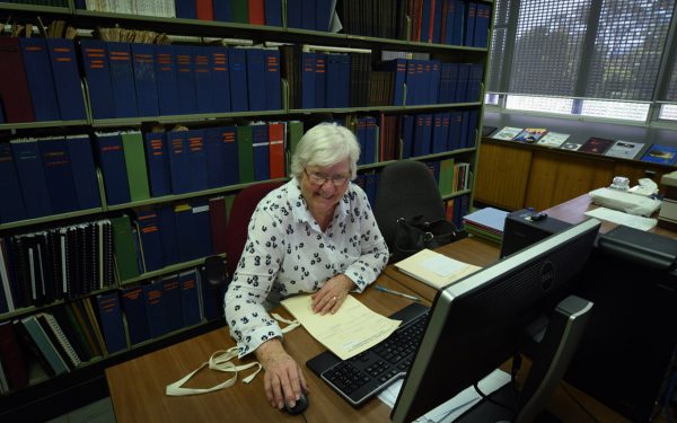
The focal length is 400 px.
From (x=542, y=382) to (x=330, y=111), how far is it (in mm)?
2036

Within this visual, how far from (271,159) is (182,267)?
776mm

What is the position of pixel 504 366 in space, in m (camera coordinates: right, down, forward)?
(0.43, 0.40, 1.05)

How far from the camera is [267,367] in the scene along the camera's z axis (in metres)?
0.99

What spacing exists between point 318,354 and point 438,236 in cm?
122

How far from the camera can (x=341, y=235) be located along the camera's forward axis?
5.01 feet

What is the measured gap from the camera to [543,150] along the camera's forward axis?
4031 mm

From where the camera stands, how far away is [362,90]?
2.64m

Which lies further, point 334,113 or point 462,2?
point 462,2

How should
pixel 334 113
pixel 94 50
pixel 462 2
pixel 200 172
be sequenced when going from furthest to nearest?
pixel 462 2 > pixel 334 113 > pixel 200 172 > pixel 94 50

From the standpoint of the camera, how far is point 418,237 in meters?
2.10

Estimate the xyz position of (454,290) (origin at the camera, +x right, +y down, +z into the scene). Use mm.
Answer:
(157, 107, 547)

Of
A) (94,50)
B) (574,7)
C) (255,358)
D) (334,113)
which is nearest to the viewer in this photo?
(255,358)

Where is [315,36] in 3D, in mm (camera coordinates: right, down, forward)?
(-142, -1071, 2475)

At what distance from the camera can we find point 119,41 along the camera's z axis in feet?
5.89

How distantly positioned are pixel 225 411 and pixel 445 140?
288 cm

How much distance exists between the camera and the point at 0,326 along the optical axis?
1774 millimetres

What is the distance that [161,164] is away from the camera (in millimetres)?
2004

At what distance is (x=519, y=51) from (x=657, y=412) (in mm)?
4331

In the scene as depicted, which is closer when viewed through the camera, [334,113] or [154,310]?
[154,310]

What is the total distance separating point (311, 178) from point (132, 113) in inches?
41.3

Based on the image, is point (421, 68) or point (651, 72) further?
point (651, 72)

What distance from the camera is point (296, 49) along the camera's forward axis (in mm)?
2260
